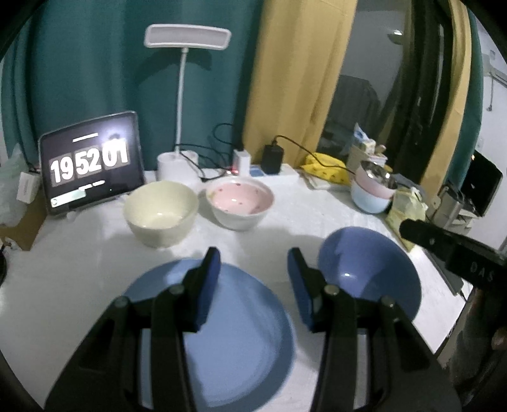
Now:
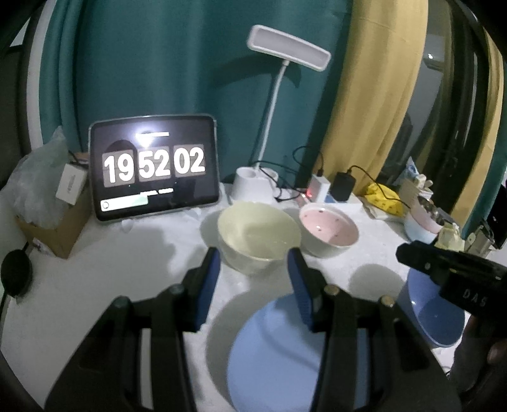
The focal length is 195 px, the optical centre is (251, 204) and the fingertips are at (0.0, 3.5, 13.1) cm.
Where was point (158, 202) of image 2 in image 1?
[94, 194]
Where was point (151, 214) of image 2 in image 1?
[90, 204]
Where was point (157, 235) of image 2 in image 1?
[93, 222]
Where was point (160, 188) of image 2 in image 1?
[93, 181]
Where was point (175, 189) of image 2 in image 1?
[106, 180]
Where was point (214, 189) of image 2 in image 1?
[139, 176]
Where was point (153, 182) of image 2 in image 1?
[88, 177]
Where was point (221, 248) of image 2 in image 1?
[131, 228]
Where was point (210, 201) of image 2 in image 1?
[136, 187]
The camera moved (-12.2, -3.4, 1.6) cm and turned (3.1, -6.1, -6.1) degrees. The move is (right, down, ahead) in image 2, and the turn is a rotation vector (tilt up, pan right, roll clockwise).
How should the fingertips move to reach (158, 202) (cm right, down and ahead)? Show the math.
Same point in image 1: (94, 194)
Lens distortion: too large to triangulate
Depth ≈ 32.3 cm
Right of the camera ≈ -16.7 cm
Down from the camera ≈ -0.3 cm
Offset = (right, down, depth) - fingertips = (-16.7, -0.3, 32.3) - (0.0, 3.5, 13.1) = (-16.7, -3.8, 19.2) cm
Between the fingers? no
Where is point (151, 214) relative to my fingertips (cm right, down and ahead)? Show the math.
Same point in image 1: (90, 204)
Lens distortion: too large to triangulate
Depth ≈ 32.1 cm
Right of the camera ≈ -18.1 cm
Down from the camera ≈ 1.7 cm
Offset = (right, down, depth) - fingertips = (-18.1, 1.7, 32.1) - (0.0, 3.5, 13.1) = (-18.1, -1.8, 19.0) cm
Between the fingers? no
